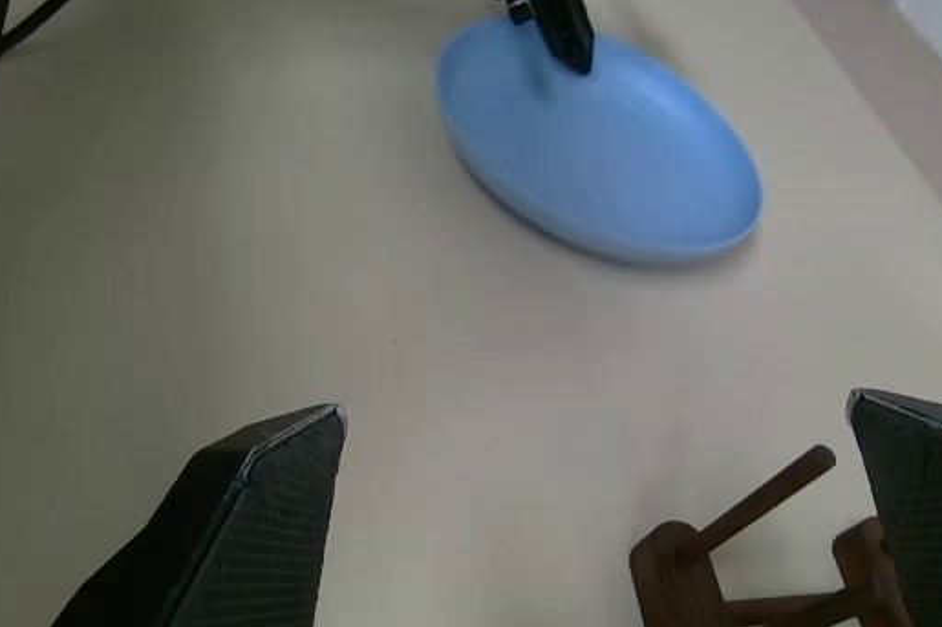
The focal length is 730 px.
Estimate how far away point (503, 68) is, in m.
0.391
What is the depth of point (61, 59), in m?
0.302
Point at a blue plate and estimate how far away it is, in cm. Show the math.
Location: (600, 143)
Edges: (439, 64), (755, 222)
Size in the image = sqrt((755 - 439)**2 + (222 - 64)**2) = 353 px
Actual size ~ 18.3 cm
Distance = focal length * actual size / size in the image = 730 * 18.3 / 353 = 37.8 cm
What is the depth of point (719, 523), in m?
0.238
